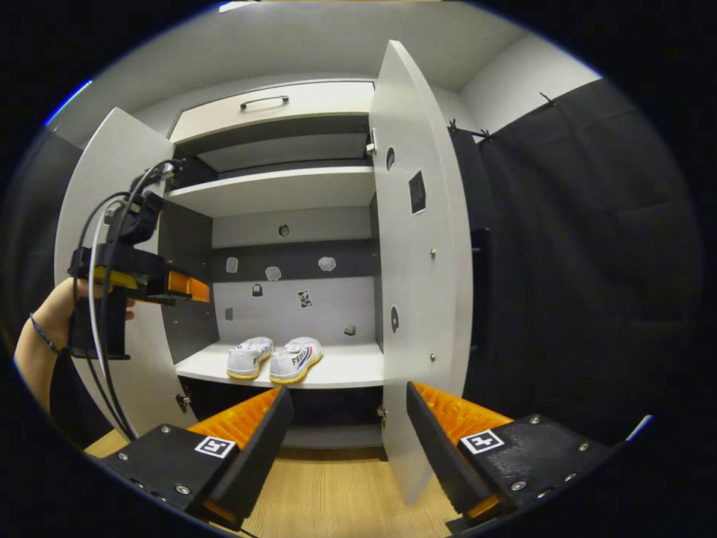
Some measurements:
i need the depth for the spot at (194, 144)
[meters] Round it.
0.38 meters
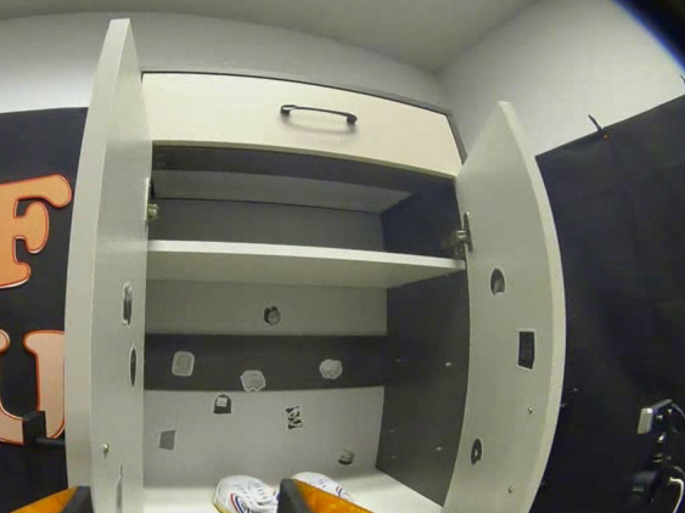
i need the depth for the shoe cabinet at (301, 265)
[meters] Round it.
0.59 meters
